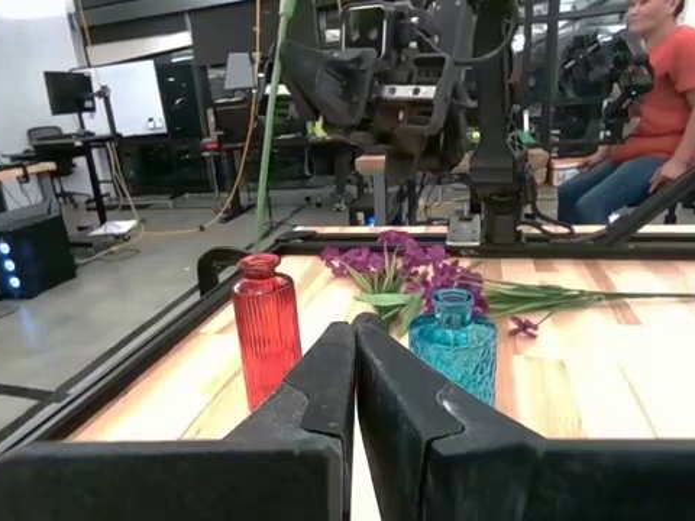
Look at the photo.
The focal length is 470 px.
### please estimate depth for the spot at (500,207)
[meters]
0.72 m.

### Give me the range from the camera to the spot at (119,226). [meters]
4.36 m.

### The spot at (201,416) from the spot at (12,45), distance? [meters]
5.22 m.

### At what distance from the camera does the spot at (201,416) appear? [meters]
0.40 m.

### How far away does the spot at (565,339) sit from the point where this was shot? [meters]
0.49 m.

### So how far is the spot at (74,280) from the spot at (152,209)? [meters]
2.14 m.

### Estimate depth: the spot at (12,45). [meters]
4.10 m.

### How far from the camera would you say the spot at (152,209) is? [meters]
5.41 m.

